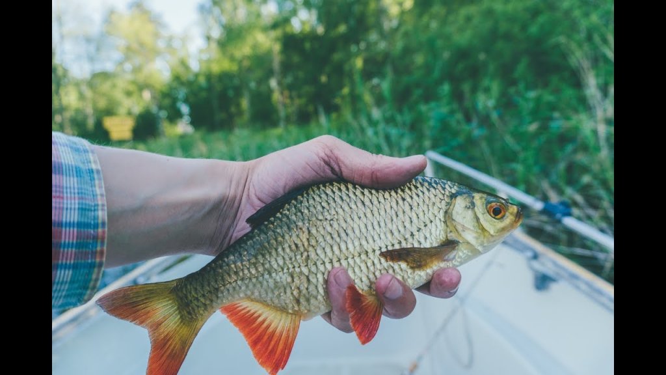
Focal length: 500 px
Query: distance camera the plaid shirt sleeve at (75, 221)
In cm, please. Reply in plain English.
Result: The plaid shirt sleeve at (75, 221) sits about 30.8 centimeters away.
